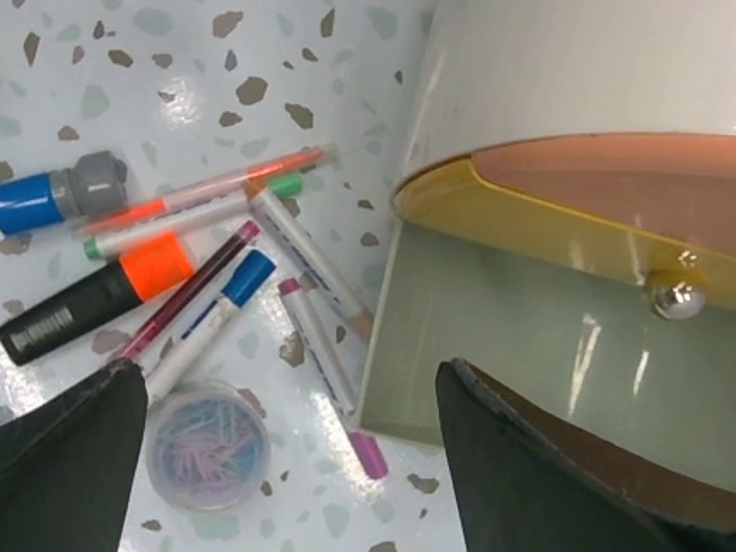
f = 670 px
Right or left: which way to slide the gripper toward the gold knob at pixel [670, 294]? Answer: right
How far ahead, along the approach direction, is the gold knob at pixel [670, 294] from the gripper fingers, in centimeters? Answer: roughly 8.5 cm
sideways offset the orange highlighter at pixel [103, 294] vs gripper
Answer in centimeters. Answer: left by 9.8 cm
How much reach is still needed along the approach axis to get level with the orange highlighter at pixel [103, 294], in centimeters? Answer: roughly 13.8 cm
